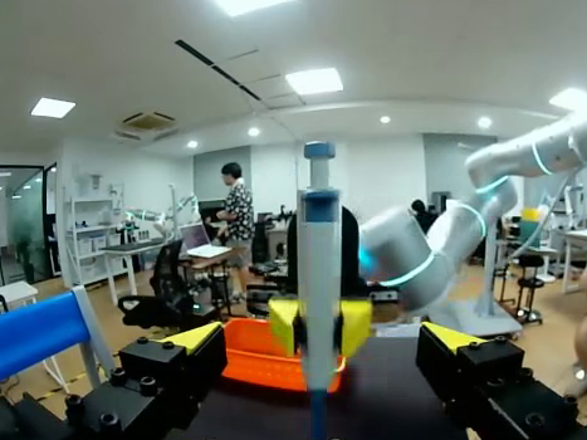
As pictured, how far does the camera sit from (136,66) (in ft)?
6.563

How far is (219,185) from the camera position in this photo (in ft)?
20.291

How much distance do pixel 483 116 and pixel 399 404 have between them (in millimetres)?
4588

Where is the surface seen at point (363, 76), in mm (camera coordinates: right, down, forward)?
(799, -1733, 2780)

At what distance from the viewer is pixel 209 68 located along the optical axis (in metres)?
2.420

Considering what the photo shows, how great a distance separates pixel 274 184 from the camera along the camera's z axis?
18.813ft

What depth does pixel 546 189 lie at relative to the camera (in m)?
3.858

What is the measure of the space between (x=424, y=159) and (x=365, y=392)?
17.317 feet

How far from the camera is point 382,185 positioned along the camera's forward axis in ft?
16.595

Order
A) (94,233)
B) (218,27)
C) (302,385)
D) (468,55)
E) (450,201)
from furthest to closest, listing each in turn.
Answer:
(450,201) > (94,233) > (468,55) > (218,27) > (302,385)

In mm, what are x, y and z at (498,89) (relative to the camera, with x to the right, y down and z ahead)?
(2648, -1787, 2446)

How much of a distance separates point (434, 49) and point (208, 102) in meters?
2.906

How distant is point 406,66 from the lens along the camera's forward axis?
2.417m

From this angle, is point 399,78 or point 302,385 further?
point 399,78

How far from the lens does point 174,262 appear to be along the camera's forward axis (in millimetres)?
1741

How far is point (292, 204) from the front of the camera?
5618 millimetres

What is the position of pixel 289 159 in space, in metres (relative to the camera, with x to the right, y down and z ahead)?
(-0.091, -1.300, 5.607)

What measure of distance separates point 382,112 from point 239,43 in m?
2.566

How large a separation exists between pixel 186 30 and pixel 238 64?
82.7 cm

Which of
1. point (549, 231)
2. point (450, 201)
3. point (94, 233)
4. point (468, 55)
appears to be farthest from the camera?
point (450, 201)

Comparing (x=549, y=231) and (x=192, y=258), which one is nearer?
(x=192, y=258)

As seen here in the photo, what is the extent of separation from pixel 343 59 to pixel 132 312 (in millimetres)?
2947

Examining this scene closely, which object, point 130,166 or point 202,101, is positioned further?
point 130,166
